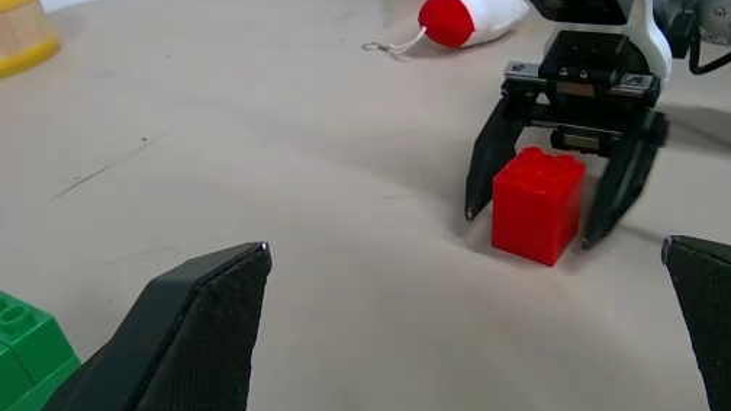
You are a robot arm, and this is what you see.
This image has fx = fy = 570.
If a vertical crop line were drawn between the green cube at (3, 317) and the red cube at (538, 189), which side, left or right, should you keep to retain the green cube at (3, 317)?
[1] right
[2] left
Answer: [2]
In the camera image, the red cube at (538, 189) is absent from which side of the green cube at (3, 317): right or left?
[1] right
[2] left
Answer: [2]
